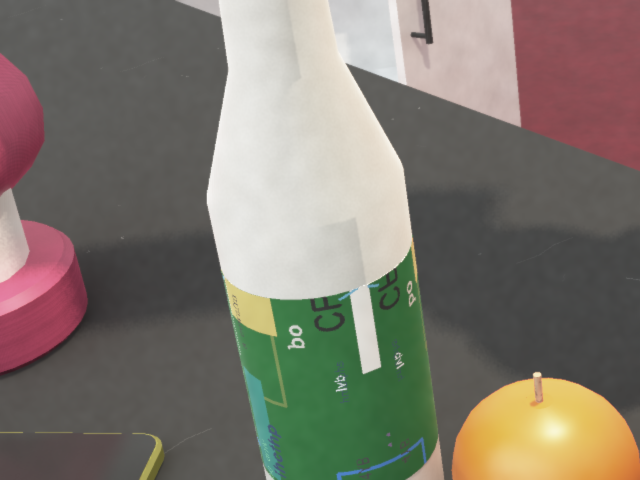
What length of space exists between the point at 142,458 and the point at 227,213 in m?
0.160

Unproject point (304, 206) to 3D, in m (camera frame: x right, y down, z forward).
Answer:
(-0.004, -0.009, 0.366)

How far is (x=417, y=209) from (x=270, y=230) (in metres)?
0.302

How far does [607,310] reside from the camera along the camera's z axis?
0.557 m

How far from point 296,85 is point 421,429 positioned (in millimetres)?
124

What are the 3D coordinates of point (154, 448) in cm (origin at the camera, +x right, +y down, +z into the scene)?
(-6.4, 8.1, 50.5)

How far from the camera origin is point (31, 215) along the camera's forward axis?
28.56 inches

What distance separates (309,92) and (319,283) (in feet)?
0.181

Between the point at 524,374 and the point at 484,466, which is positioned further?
the point at 524,374

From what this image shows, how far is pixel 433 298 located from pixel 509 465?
0.615ft

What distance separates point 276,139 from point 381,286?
0.182ft

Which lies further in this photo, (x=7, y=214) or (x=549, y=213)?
(x=549, y=213)

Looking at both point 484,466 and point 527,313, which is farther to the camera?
point 527,313

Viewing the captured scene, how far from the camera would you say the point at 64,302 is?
0.593 metres

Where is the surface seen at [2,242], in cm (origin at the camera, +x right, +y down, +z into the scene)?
(-14.2, 0.1, 58.3)

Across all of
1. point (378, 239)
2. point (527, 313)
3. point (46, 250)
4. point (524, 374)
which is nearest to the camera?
point (378, 239)

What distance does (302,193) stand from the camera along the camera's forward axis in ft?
1.198

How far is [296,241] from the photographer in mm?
369

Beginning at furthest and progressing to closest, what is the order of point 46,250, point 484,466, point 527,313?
point 46,250, point 527,313, point 484,466

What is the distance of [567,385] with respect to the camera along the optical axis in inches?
16.72

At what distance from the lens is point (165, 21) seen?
3.252 ft

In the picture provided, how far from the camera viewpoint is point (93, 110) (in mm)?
851

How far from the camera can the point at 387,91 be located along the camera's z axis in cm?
80.5
